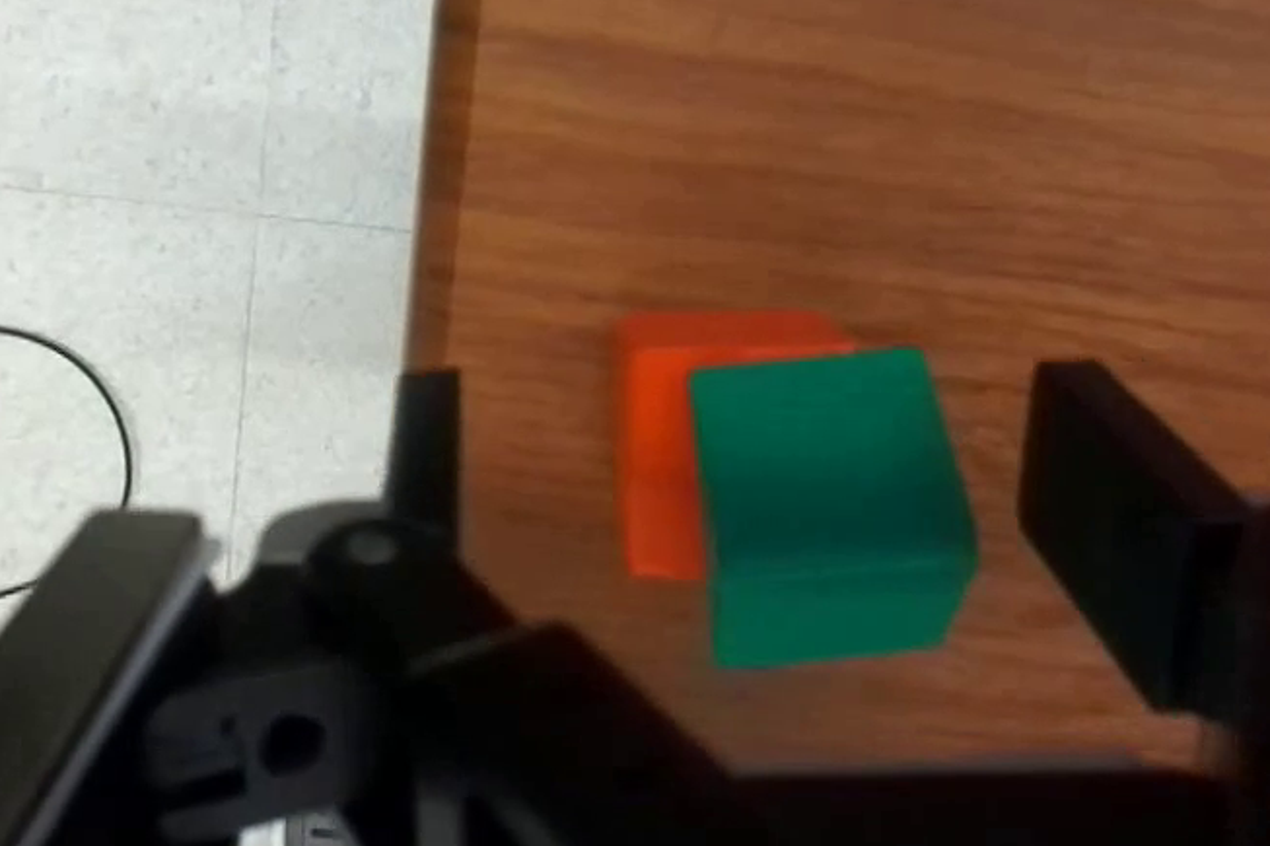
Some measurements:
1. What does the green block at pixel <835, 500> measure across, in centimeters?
Roughly 3.0 cm.
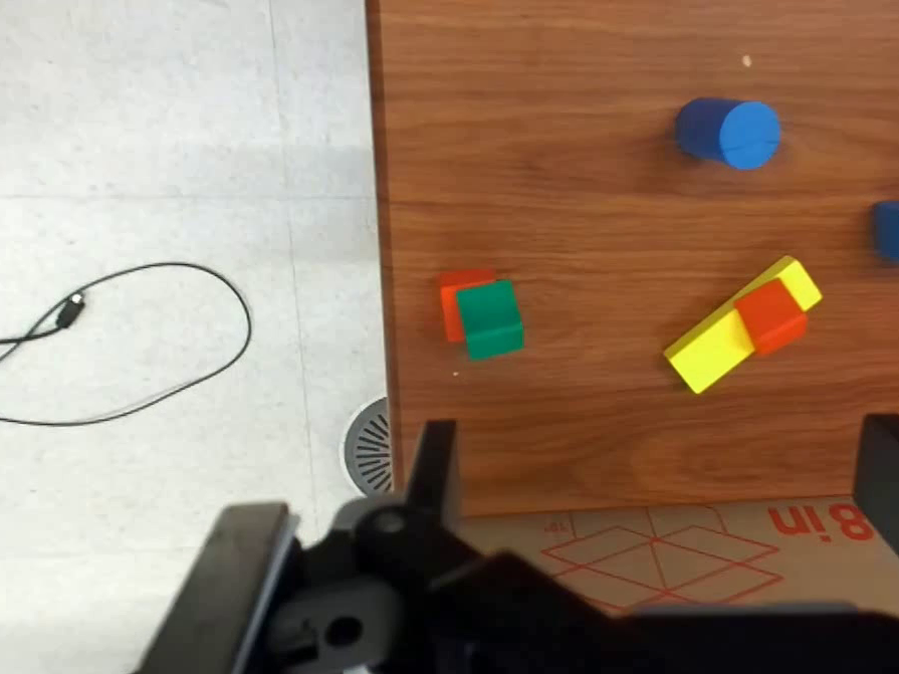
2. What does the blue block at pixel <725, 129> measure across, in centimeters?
Roughly 2.8 cm.
